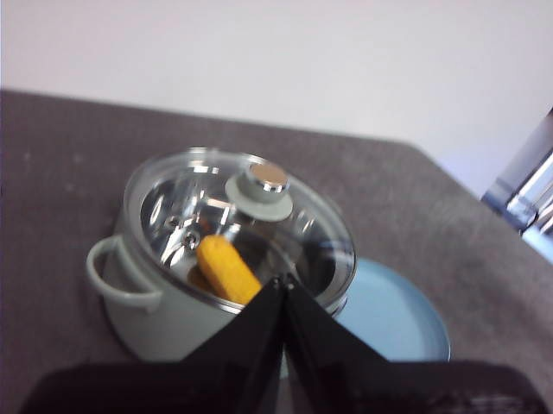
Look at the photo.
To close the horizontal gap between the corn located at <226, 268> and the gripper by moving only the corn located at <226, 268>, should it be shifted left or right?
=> right
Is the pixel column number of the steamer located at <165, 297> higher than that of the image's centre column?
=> no
